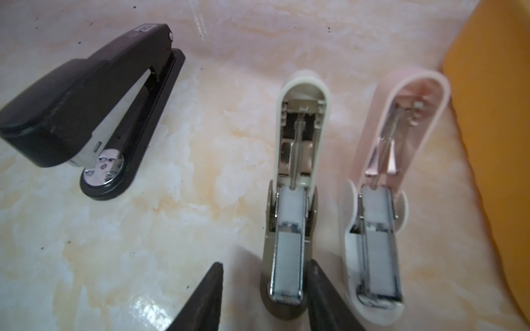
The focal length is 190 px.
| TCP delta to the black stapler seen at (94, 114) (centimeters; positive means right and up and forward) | [-10, 6, 6] |
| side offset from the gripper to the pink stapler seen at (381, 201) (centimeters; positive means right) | 6 |
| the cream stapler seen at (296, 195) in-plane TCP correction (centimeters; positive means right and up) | [2, 3] |
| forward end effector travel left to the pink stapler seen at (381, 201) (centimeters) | 2 |
